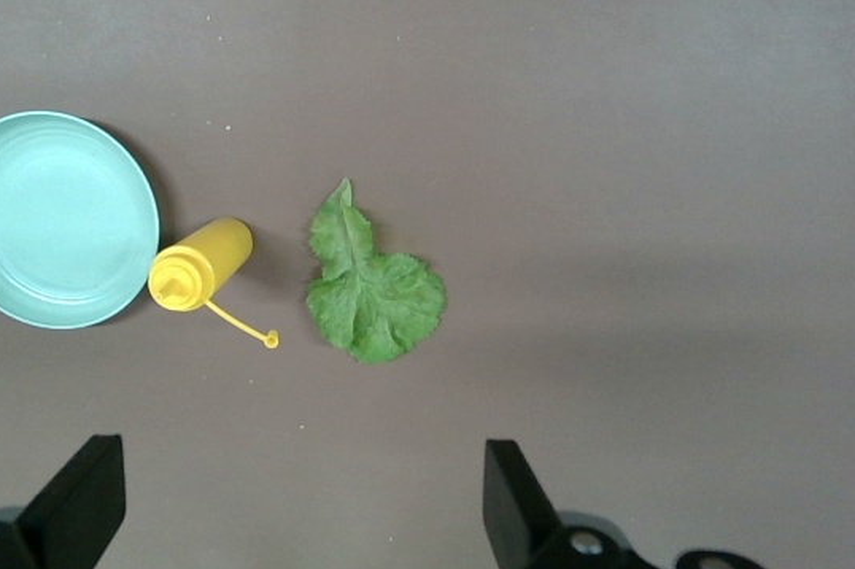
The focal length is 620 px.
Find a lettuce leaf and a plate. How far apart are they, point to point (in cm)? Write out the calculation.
Lettuce leaf: at (375, 302), depth ≈ 56.4 cm
Plate: at (51, 215), depth ≈ 56.7 cm
Gap across the image ≈ 31.0 cm
Depth gap = 56.7 − 56.4 = 0.3 cm
Distance = √(gap across the image² + depth gap²) = √(31.0² + 0.3²) = 31.0 cm
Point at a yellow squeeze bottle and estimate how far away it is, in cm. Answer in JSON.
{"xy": [189, 270], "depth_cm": 41.9}
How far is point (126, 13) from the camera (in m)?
0.533
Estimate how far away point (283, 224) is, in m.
0.563
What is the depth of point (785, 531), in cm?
59.7
